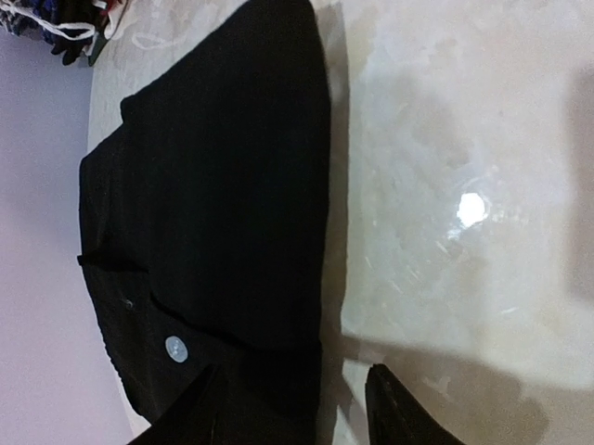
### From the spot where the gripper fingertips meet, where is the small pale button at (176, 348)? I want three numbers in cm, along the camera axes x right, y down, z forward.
(-4.8, 0.0, 2.2)

